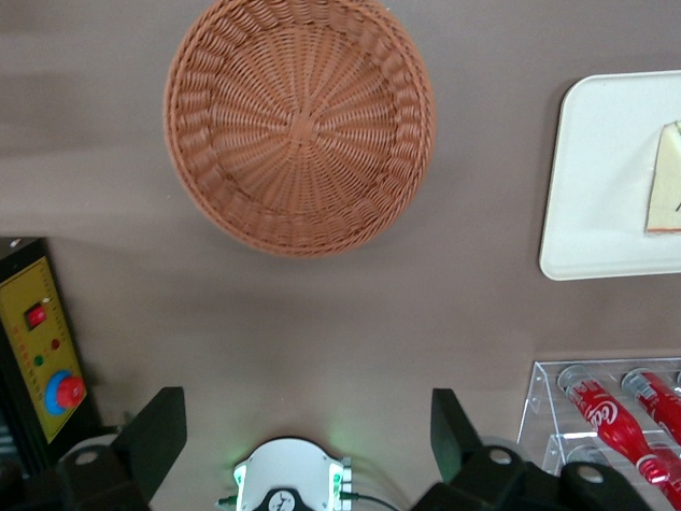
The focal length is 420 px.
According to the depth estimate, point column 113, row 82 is 0.481 m from the camera.
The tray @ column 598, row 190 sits 0.543 m from the camera.
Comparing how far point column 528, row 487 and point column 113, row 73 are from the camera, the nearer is point column 528, row 487.
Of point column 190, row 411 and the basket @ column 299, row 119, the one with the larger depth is point column 190, row 411.
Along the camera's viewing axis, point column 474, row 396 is 0.676 m out.
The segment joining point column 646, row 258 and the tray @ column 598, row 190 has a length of 0.135 m.
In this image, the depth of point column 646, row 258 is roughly 0.583 m.
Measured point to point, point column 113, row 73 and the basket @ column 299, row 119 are 0.217 m apart.
